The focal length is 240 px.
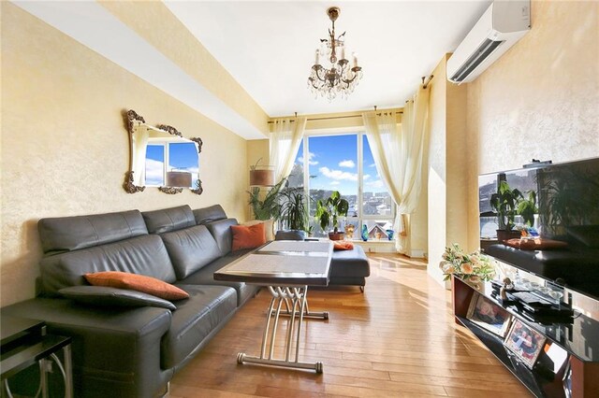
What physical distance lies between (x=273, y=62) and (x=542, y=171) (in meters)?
2.79

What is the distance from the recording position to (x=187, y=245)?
2.43 meters

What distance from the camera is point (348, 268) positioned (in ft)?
9.48

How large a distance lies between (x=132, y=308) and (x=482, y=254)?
275cm

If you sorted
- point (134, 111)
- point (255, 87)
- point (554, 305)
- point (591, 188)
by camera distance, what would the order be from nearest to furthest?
point (591, 188) → point (554, 305) → point (134, 111) → point (255, 87)

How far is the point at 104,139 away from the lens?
6.74ft

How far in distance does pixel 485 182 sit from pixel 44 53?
11.3 ft

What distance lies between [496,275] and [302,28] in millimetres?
3028

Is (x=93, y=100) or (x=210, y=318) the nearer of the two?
(x=210, y=318)

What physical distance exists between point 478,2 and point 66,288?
3735 millimetres

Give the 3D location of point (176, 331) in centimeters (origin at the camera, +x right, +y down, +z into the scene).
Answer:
(-70, 75, 136)

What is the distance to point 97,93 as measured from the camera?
6.53ft

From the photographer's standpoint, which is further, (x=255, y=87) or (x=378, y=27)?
(x=255, y=87)

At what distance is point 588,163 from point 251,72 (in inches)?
128

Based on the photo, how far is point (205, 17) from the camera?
7.18 ft

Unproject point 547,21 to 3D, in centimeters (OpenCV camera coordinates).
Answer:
(183, -131, 177)

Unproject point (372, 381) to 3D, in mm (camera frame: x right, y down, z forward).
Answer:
(472, 1175, 1540)

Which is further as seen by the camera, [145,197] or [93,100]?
[145,197]

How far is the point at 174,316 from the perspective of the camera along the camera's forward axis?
4.85ft

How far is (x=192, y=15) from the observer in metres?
2.16

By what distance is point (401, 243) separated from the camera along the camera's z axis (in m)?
4.54

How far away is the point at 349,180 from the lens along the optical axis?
503cm

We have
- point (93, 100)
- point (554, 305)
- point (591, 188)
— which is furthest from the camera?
point (93, 100)
